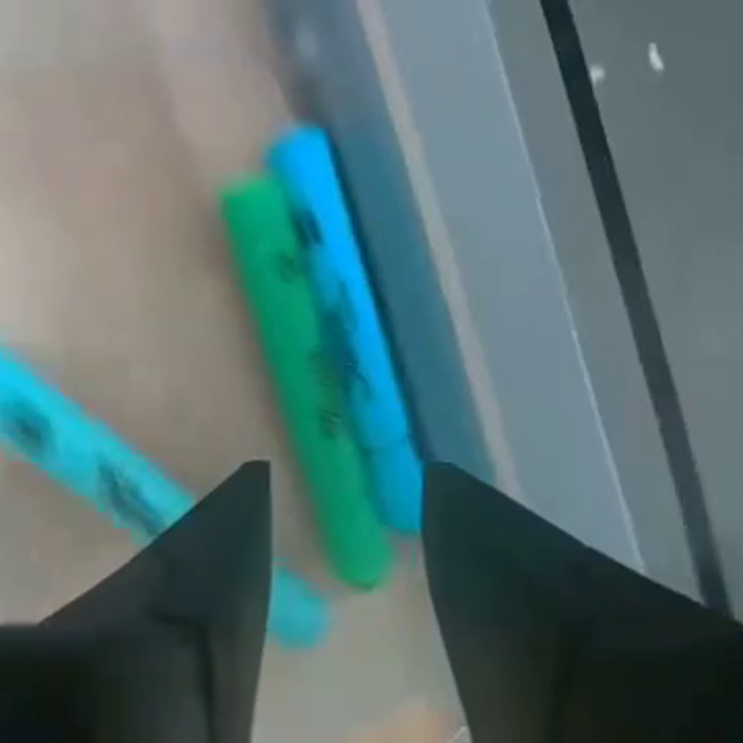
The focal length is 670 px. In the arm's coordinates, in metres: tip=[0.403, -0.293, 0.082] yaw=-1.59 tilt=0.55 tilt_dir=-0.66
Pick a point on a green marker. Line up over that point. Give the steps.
Green marker: at (300, 372)
Where the gripper would land: (217, 460)
Gap right in the image: about 0.019 m
Gap up in the image: about 0.024 m
Image right, in the arm's axes = (cos(yaw), sin(yaw)) = (cos(-1.59), sin(-1.59)) = (-0.019, -1.000)
Image up, in the arm's axes = (-sin(yaw), cos(yaw)) = (1.000, -0.019)
Move = gap right * image right + gap up * image up = 0.019 * (-0.019, -1.000) + 0.024 * (1.000, -0.019) = (0.024, -0.019) m
Target = tip + move = (0.403, -0.293) + (0.024, -0.019) = (0.427, -0.312) m
Length of the move = sqrt(0.024^2 + (-0.019)^2) = 0.031 m
Lined up already (within 0.02 m)? 0.031 >= 0.02, so no
